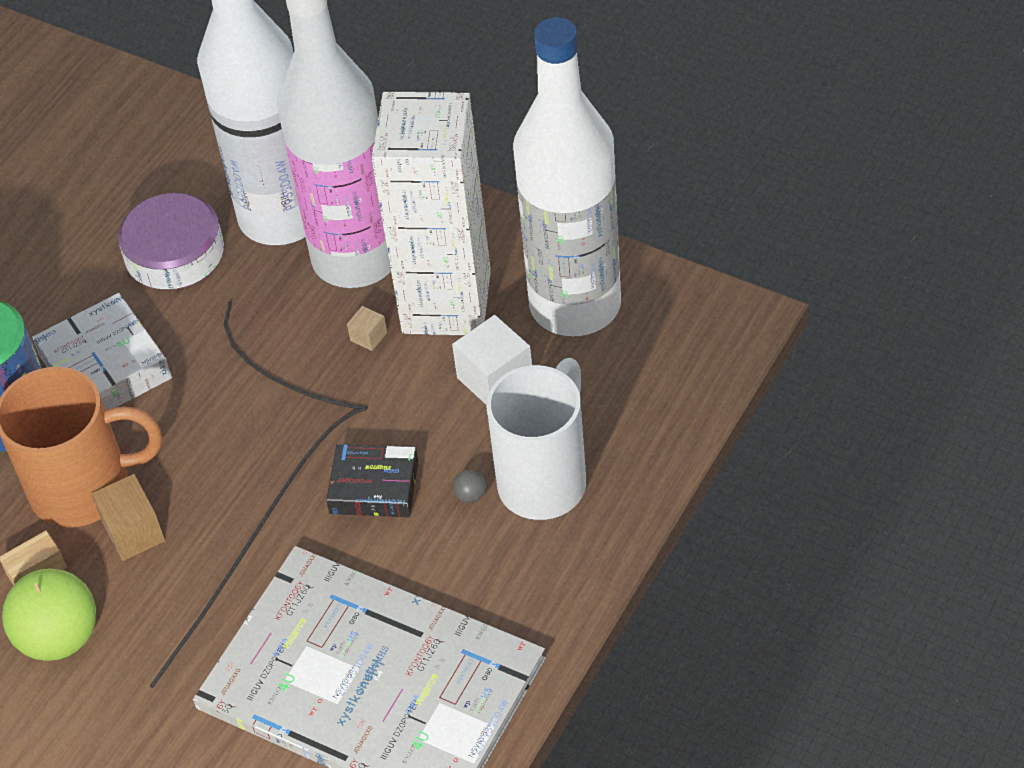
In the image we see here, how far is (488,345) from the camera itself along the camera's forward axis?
5.673ft

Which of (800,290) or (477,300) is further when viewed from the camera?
(800,290)

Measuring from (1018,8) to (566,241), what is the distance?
169.8cm

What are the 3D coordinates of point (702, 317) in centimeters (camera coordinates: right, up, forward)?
(15.5, 5.4, 178.7)

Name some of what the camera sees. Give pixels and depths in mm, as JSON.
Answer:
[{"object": "block", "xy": [367, 328], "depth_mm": 1776}]

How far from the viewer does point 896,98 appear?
308.8 centimetres

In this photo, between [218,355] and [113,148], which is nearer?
[218,355]

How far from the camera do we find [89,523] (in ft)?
5.591

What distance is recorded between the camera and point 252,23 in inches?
66.92

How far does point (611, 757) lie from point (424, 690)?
953 mm

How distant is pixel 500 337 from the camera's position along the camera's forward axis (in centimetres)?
173.3

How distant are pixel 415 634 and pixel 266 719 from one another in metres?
0.125

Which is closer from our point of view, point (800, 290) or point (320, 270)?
point (320, 270)

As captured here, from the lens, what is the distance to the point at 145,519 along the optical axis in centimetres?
165.9

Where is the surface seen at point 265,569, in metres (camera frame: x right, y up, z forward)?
(-0.187, -0.141, 1.668)

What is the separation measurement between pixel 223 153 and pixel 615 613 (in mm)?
509

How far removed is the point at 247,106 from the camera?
1.735 meters

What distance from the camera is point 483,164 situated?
10.061 feet
